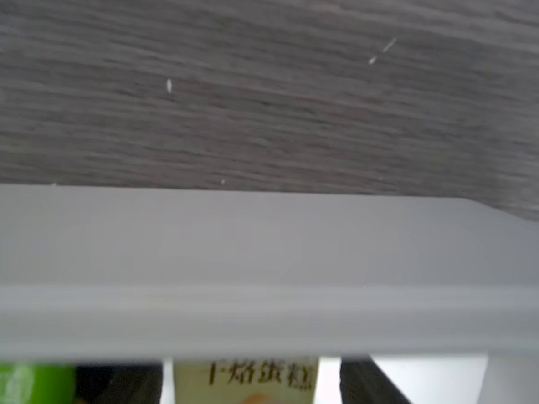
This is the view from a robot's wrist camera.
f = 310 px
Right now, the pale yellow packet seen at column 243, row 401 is 1.8 cm from the gripper tips.
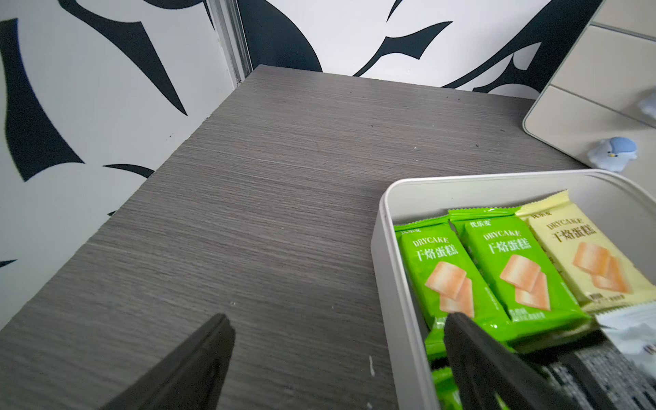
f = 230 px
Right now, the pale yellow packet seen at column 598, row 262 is 18.5 cm from the gripper tips.
